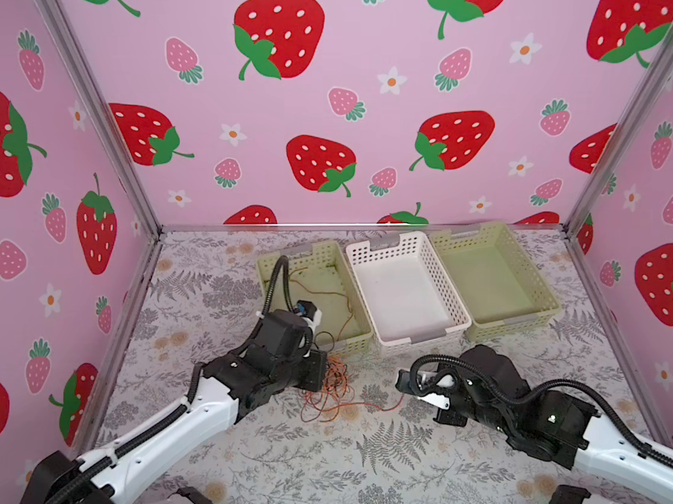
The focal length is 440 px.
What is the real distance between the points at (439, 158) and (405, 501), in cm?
77.8
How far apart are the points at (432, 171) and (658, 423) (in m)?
0.76
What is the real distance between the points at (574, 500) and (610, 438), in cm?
21.7
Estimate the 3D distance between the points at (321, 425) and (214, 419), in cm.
39.3
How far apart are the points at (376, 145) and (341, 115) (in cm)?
12.0
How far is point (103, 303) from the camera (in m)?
1.02
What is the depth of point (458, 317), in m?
0.99
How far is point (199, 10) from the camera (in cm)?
84.1
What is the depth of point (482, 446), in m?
0.86
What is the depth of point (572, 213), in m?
1.23
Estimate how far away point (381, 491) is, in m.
0.81
